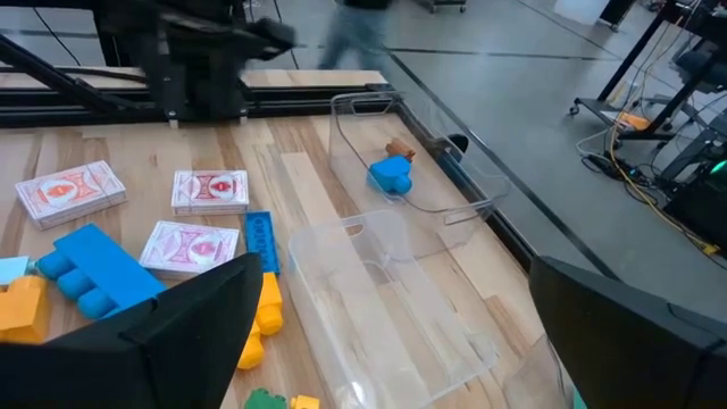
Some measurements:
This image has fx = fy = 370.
Measured sideways from the fingers, the position of the small blue toy @ <99, 276> is 0.263 meters to the left.
As shown by the wrist cam, the gripper reaches the small blue toy @ <99, 276> in aim by moving down.
The fingertips would come level with the small blue toy @ <99, 276> after a forward move of 0.208 meters.
The distance from the camera to the blue brick @ <258, 219> is 0.468 meters.
The lateral shift required before the jaws line up with the blue brick @ <258, 219> is 0.143 meters to the left.
